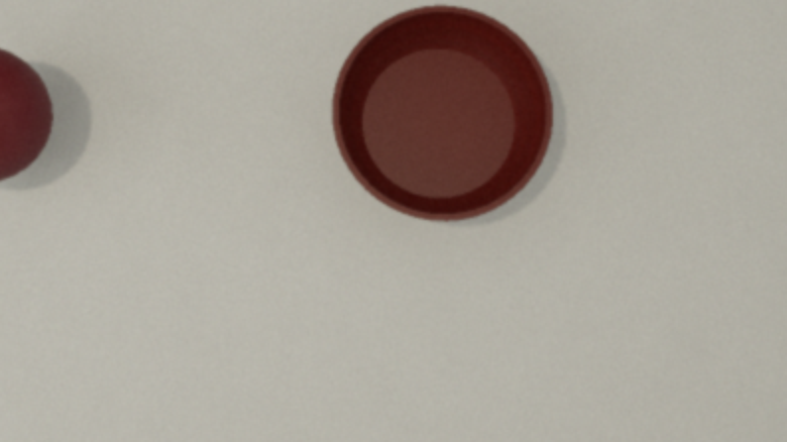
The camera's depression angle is 84°.
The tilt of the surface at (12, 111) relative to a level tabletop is 51°.
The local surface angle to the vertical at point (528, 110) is 28°.
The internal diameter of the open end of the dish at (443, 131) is 99 mm.
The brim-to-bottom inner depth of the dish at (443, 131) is 26 mm.
